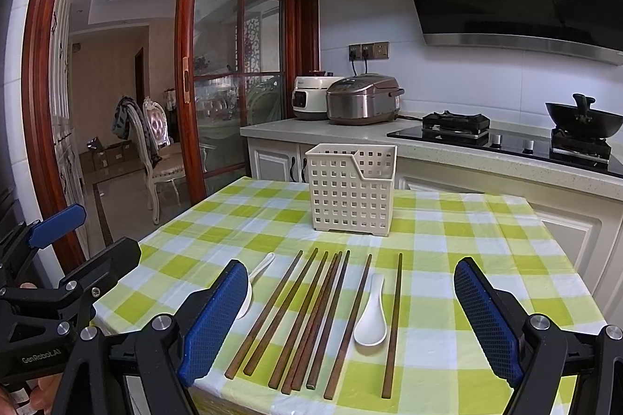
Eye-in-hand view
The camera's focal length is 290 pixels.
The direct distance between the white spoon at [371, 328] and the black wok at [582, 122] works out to 80.3 centimeters.
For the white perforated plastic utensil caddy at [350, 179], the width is 14.4 centimeters.
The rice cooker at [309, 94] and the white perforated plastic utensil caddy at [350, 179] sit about 97.8 centimeters from each other.
